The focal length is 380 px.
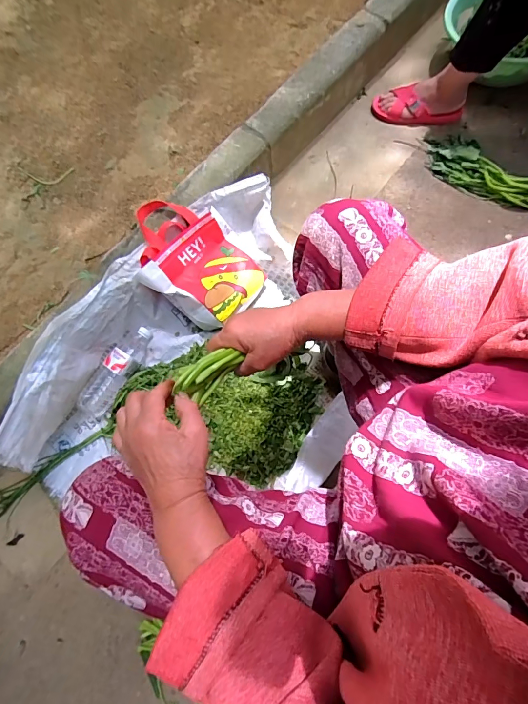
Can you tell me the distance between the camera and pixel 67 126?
1.075 metres

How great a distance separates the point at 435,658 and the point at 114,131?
4.149 feet

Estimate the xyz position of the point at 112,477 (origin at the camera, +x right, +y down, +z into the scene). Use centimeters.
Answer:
(-15.0, 12.5, 37.4)

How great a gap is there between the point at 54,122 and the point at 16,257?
1.515 ft

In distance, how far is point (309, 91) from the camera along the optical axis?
948mm

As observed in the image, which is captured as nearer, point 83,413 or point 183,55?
point 83,413

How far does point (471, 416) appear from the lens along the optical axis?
244mm

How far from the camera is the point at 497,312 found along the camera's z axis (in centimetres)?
29.9

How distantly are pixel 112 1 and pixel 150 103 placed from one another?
0.557 metres

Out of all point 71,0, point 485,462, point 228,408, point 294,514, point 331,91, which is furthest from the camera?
point 71,0

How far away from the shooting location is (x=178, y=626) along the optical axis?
280 mm

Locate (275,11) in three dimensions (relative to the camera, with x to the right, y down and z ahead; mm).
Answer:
(37, -1063, 1182)

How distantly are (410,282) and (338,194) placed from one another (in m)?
0.733

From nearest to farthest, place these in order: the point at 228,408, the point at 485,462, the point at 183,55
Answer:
the point at 485,462, the point at 228,408, the point at 183,55

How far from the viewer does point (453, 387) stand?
0.284 metres

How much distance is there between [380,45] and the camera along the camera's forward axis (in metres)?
1.043

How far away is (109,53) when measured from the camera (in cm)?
119.2

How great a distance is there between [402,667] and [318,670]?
112mm

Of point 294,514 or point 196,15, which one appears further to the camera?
point 196,15

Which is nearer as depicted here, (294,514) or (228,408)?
(294,514)

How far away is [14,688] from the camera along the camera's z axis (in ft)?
2.166

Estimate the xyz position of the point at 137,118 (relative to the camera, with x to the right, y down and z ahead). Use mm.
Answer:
(-354, -654, 1060)

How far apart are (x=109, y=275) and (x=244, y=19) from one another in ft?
3.241
